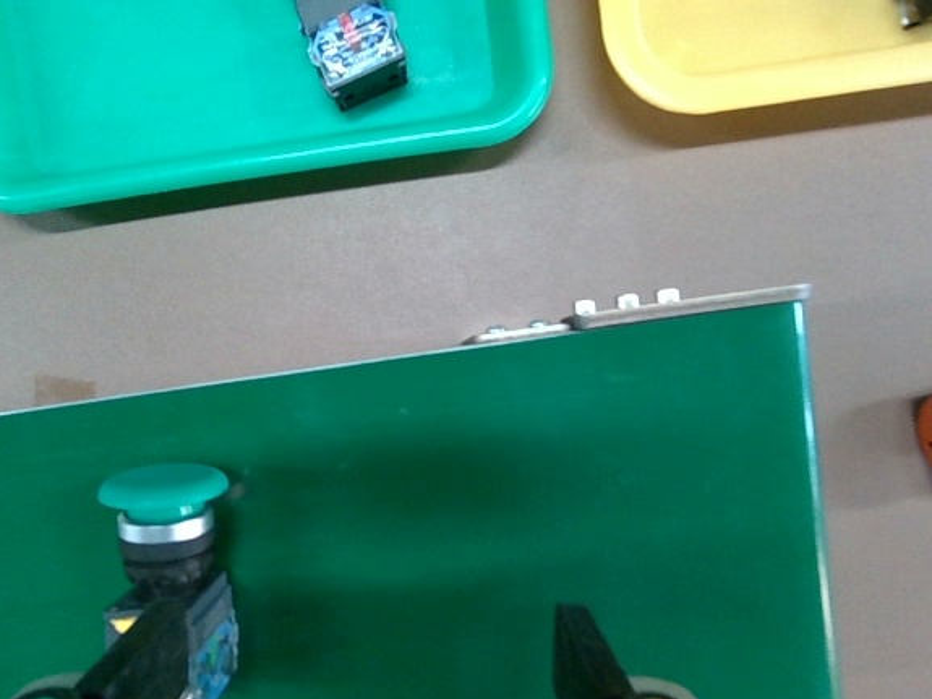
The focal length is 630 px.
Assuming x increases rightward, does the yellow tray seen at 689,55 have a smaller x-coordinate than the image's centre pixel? no
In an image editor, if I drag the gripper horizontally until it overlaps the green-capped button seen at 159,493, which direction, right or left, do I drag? left
